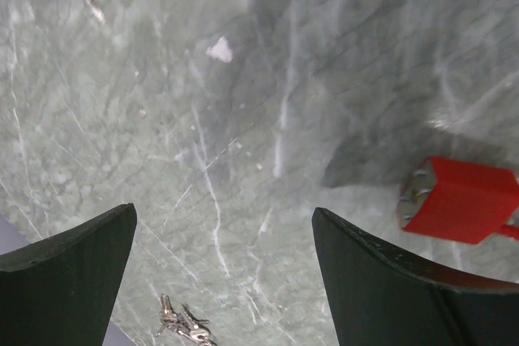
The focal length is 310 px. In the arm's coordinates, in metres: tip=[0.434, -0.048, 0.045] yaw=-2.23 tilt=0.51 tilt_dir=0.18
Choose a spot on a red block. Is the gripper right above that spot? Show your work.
Red block: at (461, 209)
Spot straight below the gripper: (249, 176)
Error right in the image ≈ 0.094 m
Error up in the image ≈ 0.020 m (measured parallel to the ground, though from here the point appears below the landing spot)
Image right, in the arm's axes = (cos(yaw), sin(yaw)) = (cos(-2.23), sin(-2.23)) = (-0.612, -0.790)
Image up, in the arm's axes = (-sin(yaw), cos(yaw)) = (0.790, -0.612)
Move = error right × image right + error up × image up = 0.094 × (-0.612, -0.790) + 0.020 × (0.790, -0.612) = (-0.042, -0.087) m
New position = tip + move = (0.434, -0.048) + (-0.042, -0.087) = (0.392, -0.135) m
Length of the move = √((-0.042)² + (-0.087)²) = 0.097 m
Lined up (within 0.02 m)? 0.097 ≥ 0.02, so no
